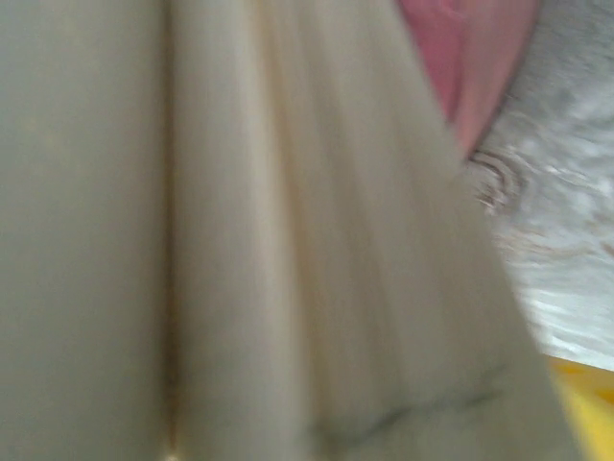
Query: Report the depth value at the surface at (578,321).
a. 0.138 m
b. 0.275 m
c. 0.098 m
d. 0.195 m
Result: d. 0.195 m
Query: Checking: how far is the surface at (578,322) from my camera right now?
a. 0.406 m
b. 0.194 m
Result: b. 0.194 m
Query: What is the distance between the camera and the surface at (574,81)?
a. 0.061 m
b. 0.189 m
c. 0.107 m
d. 0.034 m
Result: b. 0.189 m
Query: Tell me how far into the scene the surface at (526,22) sits, measured from the camera.
a. 0.099 m
b. 0.452 m
c. 0.212 m
Result: c. 0.212 m
Query: Along the viewing direction, how far away is the surface at (536,237)?
a. 0.217 m
b. 0.119 m
Result: a. 0.217 m
Query: Estimate the camera's range to the surface at (573,175).
a. 0.073 m
b. 0.315 m
c. 0.118 m
d. 0.193 m
Result: d. 0.193 m
